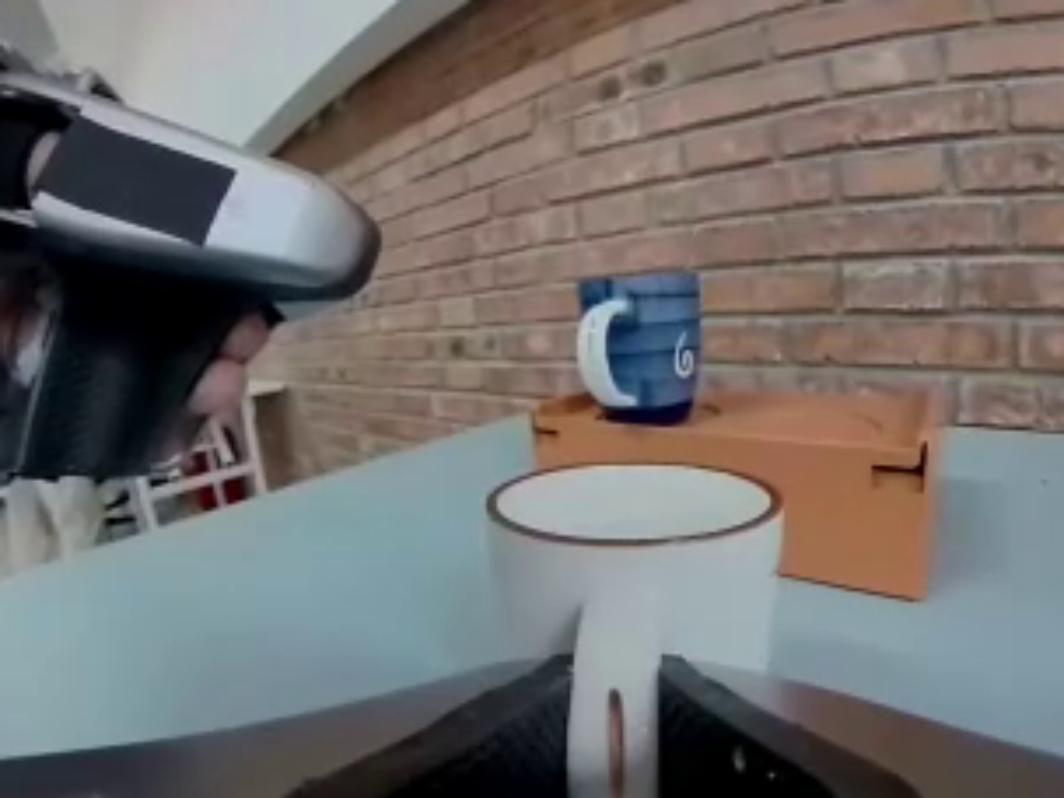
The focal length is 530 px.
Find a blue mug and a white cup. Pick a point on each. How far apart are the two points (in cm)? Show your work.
Blue mug: at (635, 351), depth ≈ 30.1 cm
White cup: at (635, 561), depth ≈ 11.4 cm
Difference across the image ≈ 6.7 cm
Depth difference = 30.1 − 11.4 = 18.7 cm
Straight-line distance = √(difference across the image² + depth difference²) = √(6.7² + 18.7²) = 19.9 cm
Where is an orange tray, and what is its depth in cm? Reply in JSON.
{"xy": [820, 484], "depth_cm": 24.0}
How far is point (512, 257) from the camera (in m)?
0.818
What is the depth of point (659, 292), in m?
0.294
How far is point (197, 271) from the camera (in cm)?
10.1
